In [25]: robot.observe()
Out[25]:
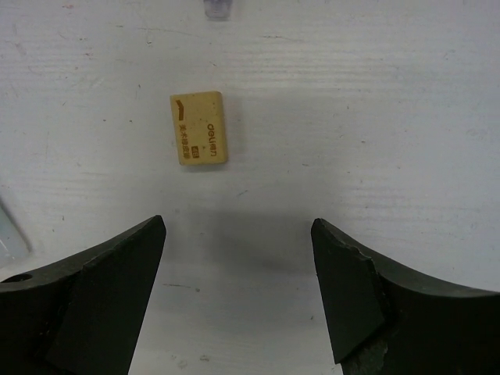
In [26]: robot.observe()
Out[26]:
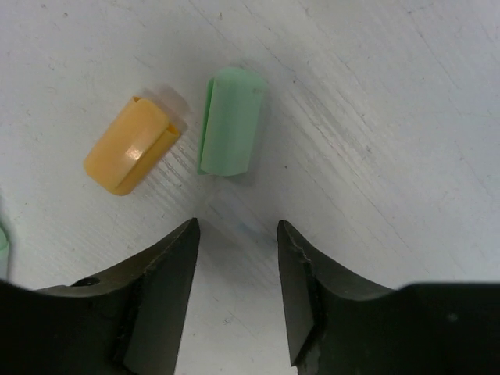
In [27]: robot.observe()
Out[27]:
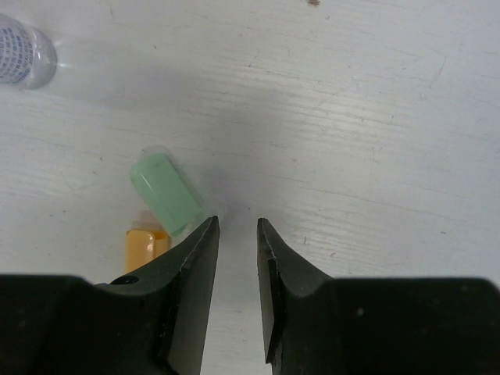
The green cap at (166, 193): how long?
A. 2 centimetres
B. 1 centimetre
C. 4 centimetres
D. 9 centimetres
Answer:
C
